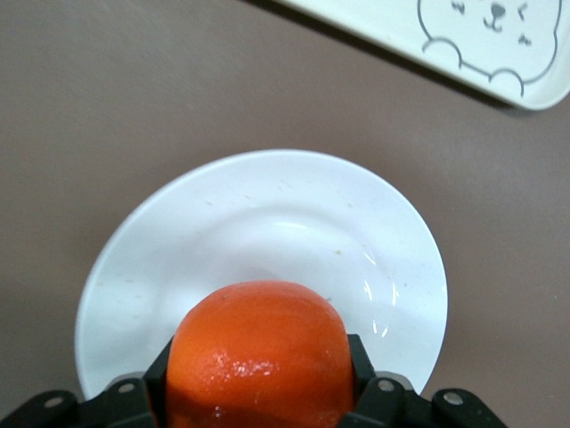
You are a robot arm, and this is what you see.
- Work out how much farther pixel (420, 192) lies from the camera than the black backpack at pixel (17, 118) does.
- Black backpack not found
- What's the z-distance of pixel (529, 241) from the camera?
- 10.6 inches
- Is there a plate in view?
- Yes
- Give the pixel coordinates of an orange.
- (259, 348)
